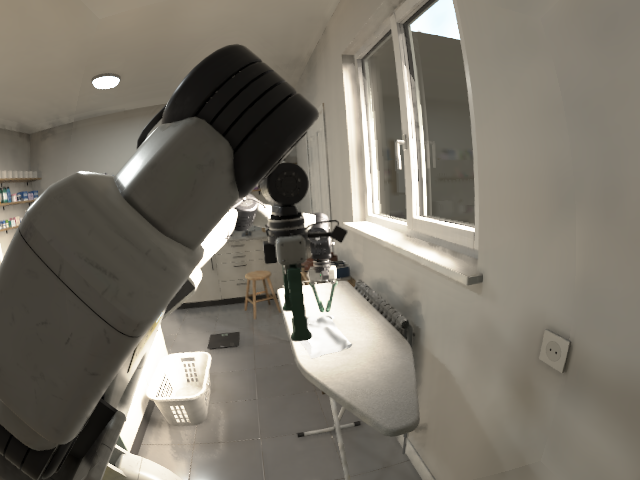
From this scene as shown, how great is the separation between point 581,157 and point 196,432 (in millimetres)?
2207

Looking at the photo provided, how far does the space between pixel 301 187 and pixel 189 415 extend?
1.82 meters

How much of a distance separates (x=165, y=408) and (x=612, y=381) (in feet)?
6.87

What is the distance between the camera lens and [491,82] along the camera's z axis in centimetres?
71.4

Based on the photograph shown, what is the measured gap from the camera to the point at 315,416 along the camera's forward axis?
184.0 cm

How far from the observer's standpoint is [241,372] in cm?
238.0

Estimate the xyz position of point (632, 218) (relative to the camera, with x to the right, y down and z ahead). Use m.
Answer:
(0.558, -0.038, 0.392)

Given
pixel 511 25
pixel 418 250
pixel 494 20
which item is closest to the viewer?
pixel 511 25

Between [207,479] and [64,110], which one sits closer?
[207,479]

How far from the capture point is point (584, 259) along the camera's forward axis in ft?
1.69

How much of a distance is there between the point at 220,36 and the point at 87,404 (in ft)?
8.71

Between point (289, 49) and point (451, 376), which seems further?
point (289, 49)

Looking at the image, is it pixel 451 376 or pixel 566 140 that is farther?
pixel 451 376

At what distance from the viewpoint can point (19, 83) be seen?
5.793 ft

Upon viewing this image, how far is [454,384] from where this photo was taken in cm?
104.1

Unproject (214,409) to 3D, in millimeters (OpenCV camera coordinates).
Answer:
(-708, 1138, 1912)

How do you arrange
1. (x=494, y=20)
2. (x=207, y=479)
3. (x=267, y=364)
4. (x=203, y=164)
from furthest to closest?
(x=267, y=364) > (x=207, y=479) > (x=494, y=20) > (x=203, y=164)

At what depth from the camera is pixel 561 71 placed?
48.8 centimetres

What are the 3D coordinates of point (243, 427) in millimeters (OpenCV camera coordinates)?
(-470, 1153, 1743)

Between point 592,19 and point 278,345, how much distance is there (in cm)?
294.4

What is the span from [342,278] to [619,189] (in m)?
1.76

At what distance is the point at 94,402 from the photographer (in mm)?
159

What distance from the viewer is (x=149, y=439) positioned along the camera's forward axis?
1.56 m
